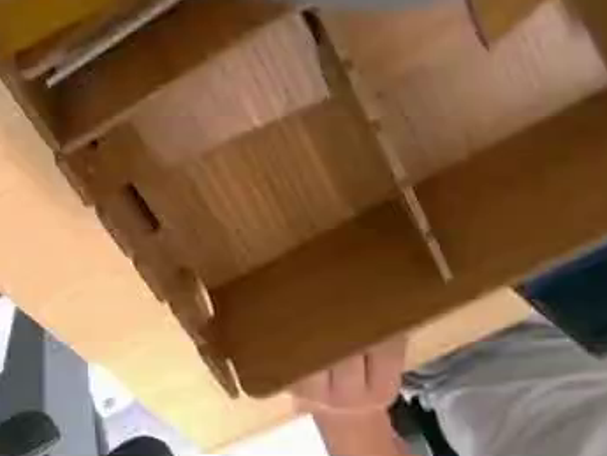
Distance of pixel (317,257) from the lens? Measure in cm. Answer in a sentence. -> It's roughly 35 cm from the lens.
how far is it pixel (317,257) to pixel (481,228)
Measure in cm. Tell me briefly. -> Roughly 7 cm in a straight line.
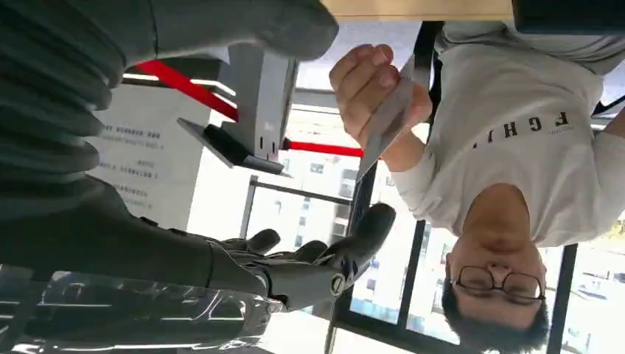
Distance of pixel (553,18) from the lens? Measure in cm. Answer in a sentence. -> It's roughly 30 cm from the lens.
how far is it pixel (551,15) to pixel (262,82)
Measure in cm. Tell me briefly. -> Roughly 93 cm in a straight line.
